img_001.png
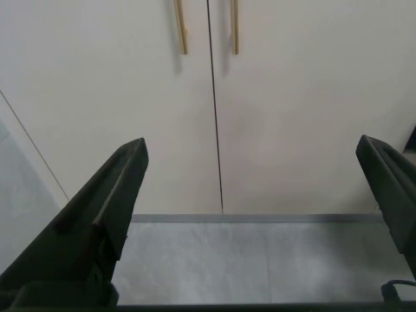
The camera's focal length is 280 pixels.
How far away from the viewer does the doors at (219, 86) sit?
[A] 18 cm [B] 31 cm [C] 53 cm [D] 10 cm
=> C
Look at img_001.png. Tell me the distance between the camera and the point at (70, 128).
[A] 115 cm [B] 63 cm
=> B
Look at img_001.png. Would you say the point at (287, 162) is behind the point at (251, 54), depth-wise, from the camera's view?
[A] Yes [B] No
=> A
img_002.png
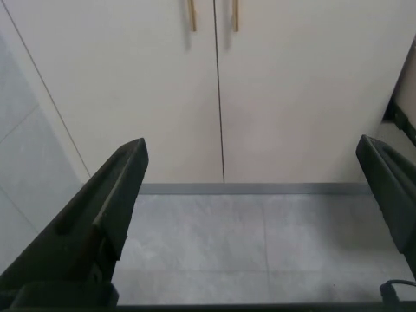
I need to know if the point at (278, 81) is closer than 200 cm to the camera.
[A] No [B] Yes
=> B
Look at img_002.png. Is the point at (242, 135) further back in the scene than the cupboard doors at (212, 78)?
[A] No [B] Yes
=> B
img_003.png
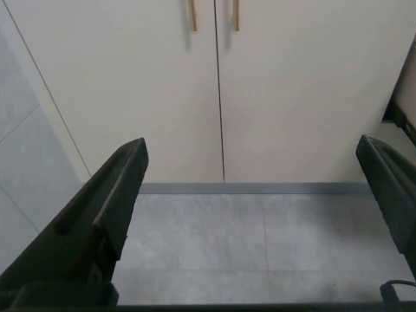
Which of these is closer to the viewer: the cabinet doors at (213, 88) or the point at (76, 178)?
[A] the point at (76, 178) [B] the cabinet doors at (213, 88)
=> B
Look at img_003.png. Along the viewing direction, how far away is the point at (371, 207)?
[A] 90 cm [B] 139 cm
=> A
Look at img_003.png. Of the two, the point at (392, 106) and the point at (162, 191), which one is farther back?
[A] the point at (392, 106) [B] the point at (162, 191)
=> B
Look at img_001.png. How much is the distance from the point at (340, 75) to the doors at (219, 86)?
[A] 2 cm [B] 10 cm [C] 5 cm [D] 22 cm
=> D
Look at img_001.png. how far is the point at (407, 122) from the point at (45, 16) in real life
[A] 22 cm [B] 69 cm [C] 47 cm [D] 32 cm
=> B
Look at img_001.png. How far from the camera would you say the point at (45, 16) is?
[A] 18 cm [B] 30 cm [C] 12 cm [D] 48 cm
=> D
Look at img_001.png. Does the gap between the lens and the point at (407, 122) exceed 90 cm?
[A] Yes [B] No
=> B
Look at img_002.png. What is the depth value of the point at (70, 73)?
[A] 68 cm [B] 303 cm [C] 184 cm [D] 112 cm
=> A
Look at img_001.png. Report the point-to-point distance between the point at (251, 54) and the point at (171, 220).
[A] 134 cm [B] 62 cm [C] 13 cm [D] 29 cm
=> B
